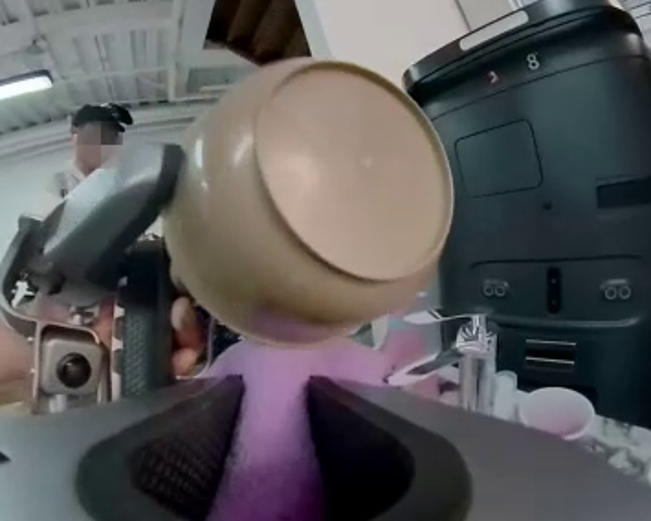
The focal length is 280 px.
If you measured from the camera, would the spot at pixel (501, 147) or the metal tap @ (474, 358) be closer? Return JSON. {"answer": "metal tap @ (474, 358)"}
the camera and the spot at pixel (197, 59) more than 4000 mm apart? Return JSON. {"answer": false}
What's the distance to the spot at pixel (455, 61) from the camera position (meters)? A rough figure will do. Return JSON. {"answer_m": 0.42}
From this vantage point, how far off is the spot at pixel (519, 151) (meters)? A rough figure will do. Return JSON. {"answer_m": 0.44}
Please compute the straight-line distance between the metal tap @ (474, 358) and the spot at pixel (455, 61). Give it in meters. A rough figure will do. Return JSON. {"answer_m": 0.48}
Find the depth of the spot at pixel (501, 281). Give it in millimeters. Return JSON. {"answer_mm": 529}
